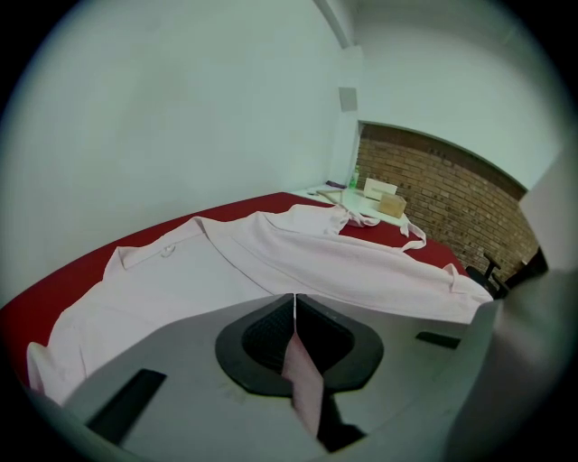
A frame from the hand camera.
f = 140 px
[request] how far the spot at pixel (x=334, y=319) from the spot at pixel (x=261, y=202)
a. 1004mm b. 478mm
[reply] b
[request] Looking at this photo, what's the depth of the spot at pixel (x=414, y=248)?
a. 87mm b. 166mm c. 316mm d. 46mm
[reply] c
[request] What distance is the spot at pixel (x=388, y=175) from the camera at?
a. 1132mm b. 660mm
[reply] a
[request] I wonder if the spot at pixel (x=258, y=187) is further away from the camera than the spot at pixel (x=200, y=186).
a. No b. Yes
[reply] b
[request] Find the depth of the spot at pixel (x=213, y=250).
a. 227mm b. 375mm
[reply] a
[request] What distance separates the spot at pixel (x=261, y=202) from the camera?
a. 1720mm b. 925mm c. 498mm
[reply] c
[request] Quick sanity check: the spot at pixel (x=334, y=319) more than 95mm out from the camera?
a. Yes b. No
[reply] b
